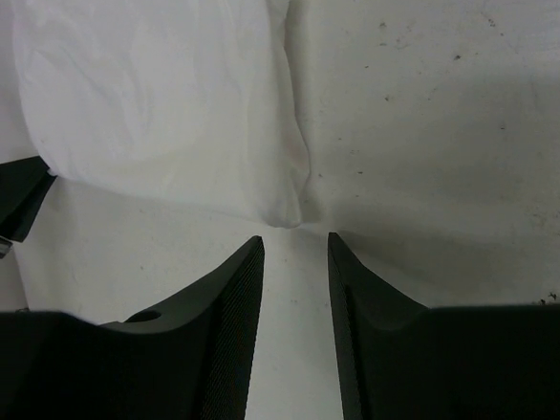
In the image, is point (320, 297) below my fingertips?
yes
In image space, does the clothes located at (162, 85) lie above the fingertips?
yes
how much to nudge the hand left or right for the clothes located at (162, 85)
0.076 meters to the left
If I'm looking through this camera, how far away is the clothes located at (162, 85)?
0.211 meters
